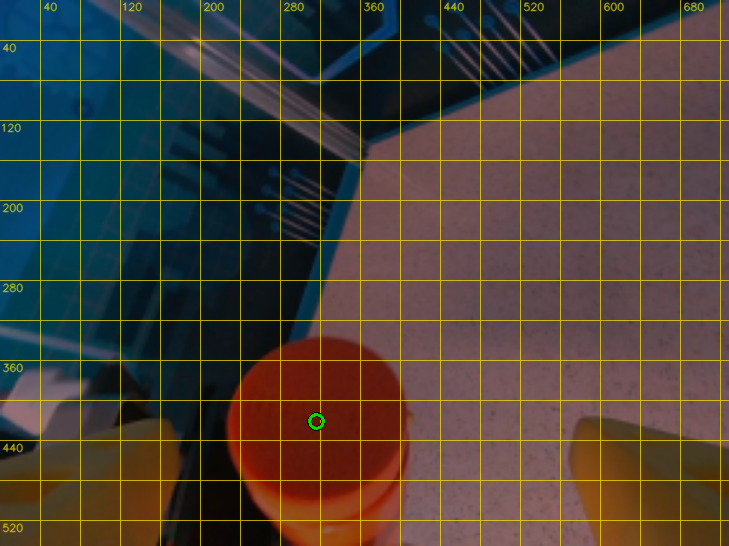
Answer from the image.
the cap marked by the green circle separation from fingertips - 3.5 cm
